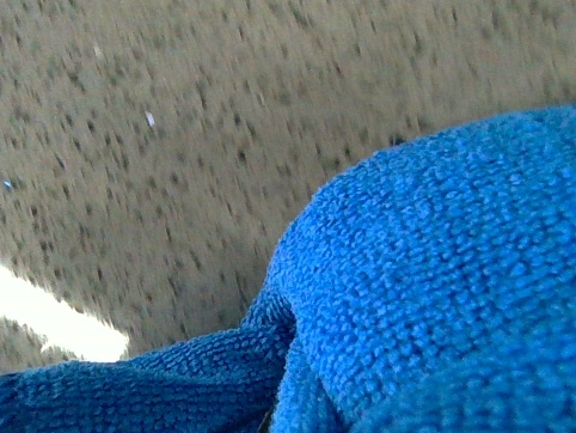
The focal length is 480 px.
Quick one: depth of pixel (34, 172) in cm?
13.3

Using depth, how far is pixel (93, 353) from pixel (265, 165) in cm?
7.0

Distance of pixel (290, 178) from the lens in cm?
11.5

Pixel (34, 172) is how far from pixel (330, 300) in cm?
10.2

Tell me how far into the scene pixel (104, 126) sits, measured from the camera. (Unit: cm)
12.7

distance camera pixel (170, 56)
(Unit: cm)
12.2

